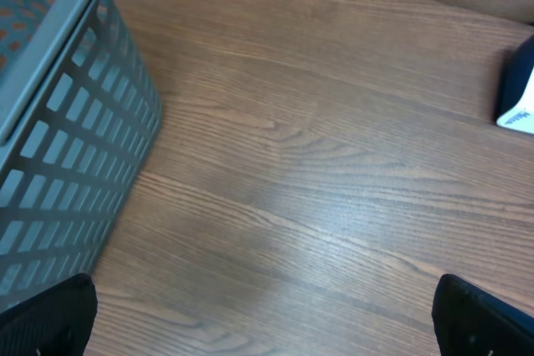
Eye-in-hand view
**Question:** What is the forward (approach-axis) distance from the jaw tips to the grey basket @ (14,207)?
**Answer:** approximately 4.6 in

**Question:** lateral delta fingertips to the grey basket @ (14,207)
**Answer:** 6.6 in left

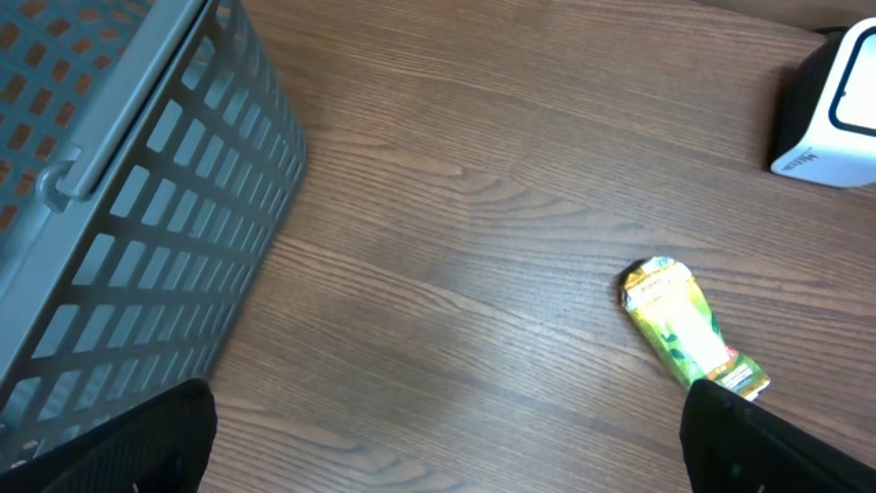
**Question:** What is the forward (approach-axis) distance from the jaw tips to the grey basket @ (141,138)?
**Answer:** approximately 5.0 in

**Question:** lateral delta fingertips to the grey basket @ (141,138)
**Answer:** 5.3 in left

